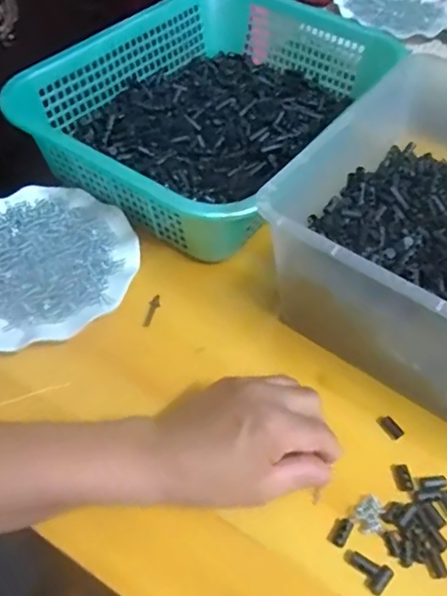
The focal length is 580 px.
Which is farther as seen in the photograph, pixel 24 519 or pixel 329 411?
pixel 329 411

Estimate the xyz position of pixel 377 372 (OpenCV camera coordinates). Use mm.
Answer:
(127, 61, 477)

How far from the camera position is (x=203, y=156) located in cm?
60.8

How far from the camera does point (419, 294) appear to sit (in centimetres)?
36.9

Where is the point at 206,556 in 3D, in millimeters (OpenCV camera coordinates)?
(-11, 175, 403)

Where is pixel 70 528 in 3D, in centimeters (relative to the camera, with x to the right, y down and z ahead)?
(-10.3, 15.5, 40.4)

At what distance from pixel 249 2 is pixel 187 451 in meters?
0.607

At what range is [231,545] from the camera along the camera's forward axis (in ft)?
1.338

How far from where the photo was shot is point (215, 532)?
1.354 feet

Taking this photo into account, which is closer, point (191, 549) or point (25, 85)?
point (191, 549)

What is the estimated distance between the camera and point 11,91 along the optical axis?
1.834ft

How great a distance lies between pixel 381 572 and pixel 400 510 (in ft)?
0.150

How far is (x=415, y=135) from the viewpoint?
62.4 centimetres

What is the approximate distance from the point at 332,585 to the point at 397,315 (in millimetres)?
194

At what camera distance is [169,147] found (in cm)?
60.1

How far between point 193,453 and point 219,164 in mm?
326

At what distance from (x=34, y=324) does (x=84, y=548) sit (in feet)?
0.607

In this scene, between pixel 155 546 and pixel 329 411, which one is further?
pixel 329 411

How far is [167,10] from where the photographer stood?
2.267ft

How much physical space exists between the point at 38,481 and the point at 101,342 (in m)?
0.152

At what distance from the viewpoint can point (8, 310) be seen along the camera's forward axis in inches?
19.78

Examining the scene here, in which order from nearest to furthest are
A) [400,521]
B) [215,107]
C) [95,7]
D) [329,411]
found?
[400,521], [329,411], [215,107], [95,7]

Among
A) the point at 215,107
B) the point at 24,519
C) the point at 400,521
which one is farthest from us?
the point at 215,107
